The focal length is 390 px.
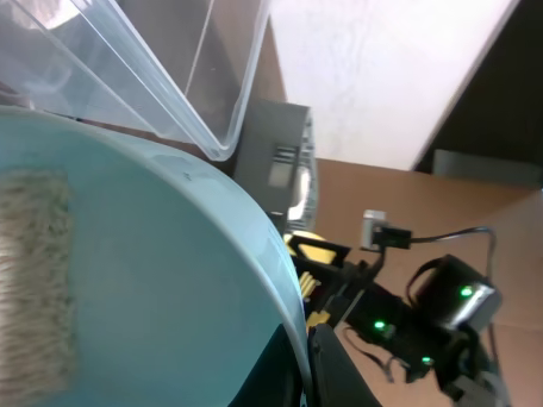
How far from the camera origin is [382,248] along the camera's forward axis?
1.324 ft

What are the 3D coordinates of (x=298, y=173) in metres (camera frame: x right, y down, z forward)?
(0.038, -0.042, 0.535)

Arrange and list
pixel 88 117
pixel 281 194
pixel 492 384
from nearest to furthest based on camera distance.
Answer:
1. pixel 88 117
2. pixel 492 384
3. pixel 281 194

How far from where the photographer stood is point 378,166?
1.193m

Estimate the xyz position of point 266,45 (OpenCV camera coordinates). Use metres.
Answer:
(-0.008, -0.263, 0.647)

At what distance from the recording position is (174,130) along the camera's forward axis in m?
0.182

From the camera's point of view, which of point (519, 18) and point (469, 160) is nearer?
point (519, 18)

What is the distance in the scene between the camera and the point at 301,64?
76.3 cm

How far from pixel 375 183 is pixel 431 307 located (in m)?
0.828

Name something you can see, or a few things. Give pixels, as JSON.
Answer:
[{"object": "bowl", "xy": [155, 276]}]

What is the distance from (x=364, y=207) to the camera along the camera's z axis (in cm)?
117.0

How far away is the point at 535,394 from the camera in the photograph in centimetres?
96.6

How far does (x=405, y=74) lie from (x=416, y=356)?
0.535 meters

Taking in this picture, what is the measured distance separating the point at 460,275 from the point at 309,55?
20.24 inches

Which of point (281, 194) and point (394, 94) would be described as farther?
point (394, 94)

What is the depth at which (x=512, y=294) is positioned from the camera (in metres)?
1.028

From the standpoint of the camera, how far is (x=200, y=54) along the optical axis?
230mm

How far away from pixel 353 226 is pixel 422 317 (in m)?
0.775
